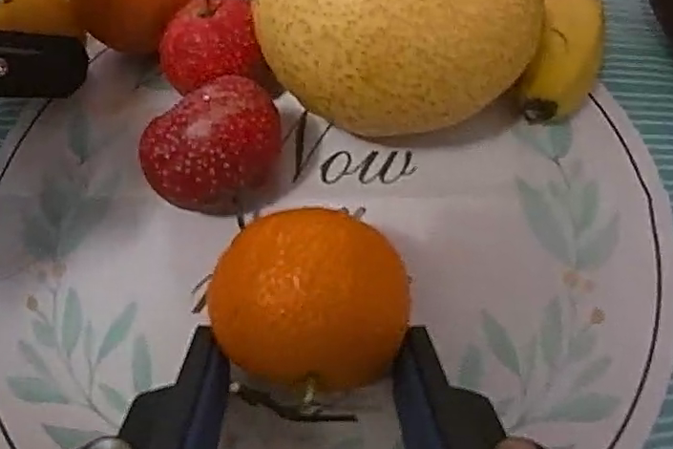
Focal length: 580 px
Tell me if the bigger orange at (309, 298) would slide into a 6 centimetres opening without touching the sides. Yes
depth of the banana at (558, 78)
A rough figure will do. About 15 centimetres
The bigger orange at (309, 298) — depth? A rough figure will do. About 10 centimetres
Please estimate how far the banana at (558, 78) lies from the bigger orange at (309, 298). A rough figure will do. About 10 centimetres
